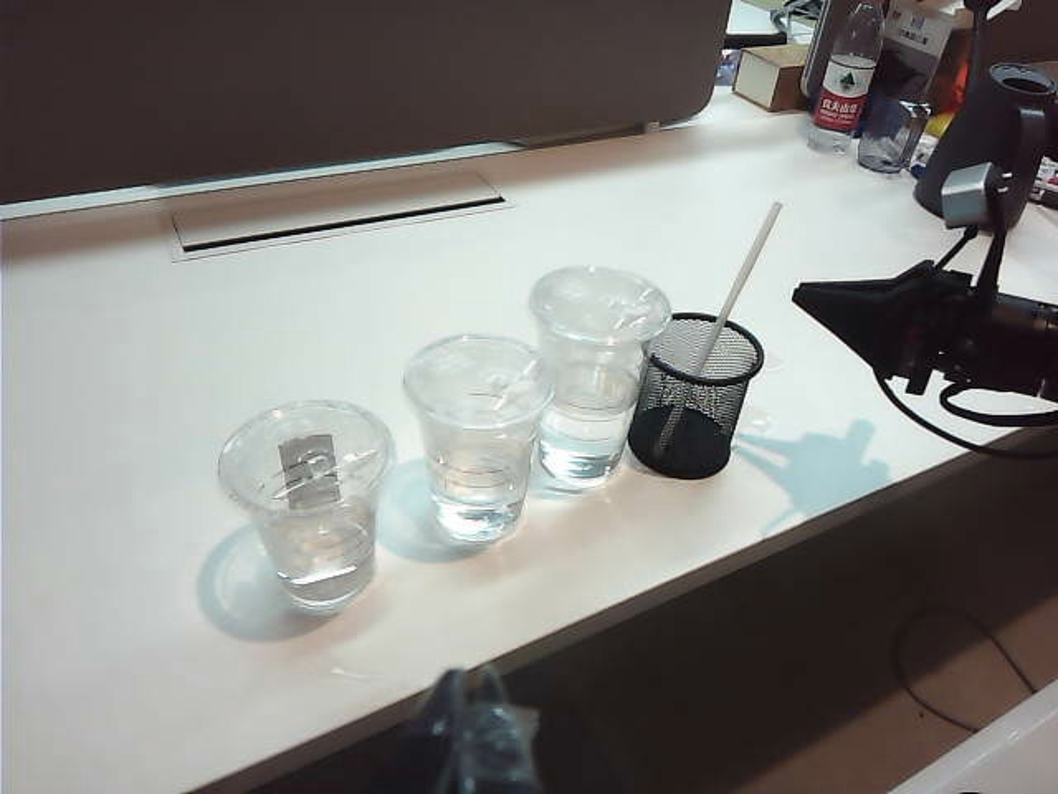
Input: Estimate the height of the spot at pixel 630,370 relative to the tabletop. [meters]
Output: 0.113
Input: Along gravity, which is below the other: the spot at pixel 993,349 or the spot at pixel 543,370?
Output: spot at pixel 543,370
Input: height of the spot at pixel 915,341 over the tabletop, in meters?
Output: 0.156
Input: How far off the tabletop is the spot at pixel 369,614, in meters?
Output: 0.000
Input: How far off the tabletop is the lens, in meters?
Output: 0.415
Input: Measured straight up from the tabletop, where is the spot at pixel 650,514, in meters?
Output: 0.000
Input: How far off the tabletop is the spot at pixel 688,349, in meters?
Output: 0.080
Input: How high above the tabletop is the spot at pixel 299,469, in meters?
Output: 0.097
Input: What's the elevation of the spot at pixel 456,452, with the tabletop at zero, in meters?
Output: 0.089
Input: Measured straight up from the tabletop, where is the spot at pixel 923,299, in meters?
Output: 0.178
